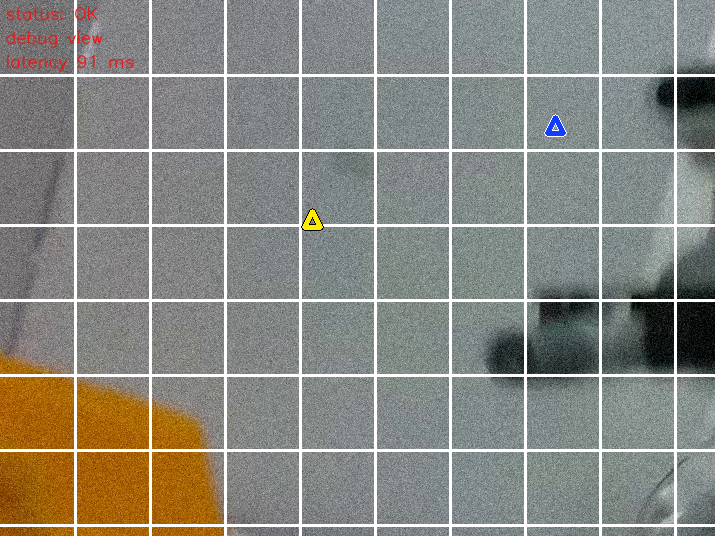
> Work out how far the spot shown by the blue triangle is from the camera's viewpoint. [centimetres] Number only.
82
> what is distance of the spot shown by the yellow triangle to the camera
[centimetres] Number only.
84
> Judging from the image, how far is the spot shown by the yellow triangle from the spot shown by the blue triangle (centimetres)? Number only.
17
